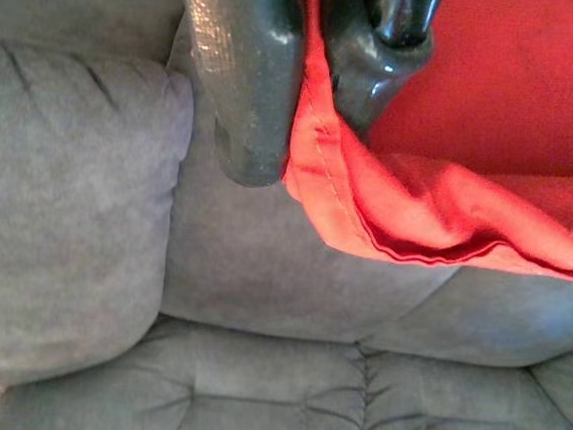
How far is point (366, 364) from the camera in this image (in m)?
0.924

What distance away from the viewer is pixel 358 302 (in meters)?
0.712

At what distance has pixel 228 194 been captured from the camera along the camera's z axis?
1.633 feet

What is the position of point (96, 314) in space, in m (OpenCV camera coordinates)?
(-0.263, 0.137, 0.550)

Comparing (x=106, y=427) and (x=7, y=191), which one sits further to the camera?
(x=106, y=427)

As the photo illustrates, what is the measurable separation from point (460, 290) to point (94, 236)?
0.602 metres

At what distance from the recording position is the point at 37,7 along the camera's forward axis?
404mm

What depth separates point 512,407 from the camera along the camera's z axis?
954mm

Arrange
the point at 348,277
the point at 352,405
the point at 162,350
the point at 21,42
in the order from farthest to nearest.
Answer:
the point at 352,405 > the point at 162,350 > the point at 348,277 > the point at 21,42

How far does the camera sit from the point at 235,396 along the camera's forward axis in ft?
2.565

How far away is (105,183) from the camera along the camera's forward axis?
0.363 m

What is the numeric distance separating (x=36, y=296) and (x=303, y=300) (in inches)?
15.68

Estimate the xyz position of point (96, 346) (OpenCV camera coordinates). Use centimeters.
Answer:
(-30.5, 21.1, 63.9)

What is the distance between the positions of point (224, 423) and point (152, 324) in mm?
230

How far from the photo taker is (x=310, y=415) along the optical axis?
827mm

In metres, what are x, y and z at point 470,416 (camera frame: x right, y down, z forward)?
(0.424, 0.463, 0.921)

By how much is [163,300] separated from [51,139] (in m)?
0.472

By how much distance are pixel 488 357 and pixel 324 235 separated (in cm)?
101.4

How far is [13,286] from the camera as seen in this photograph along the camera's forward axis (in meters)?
0.451

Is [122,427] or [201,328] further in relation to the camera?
[201,328]

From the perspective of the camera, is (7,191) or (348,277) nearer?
(7,191)

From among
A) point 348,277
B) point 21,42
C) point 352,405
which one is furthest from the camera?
point 352,405
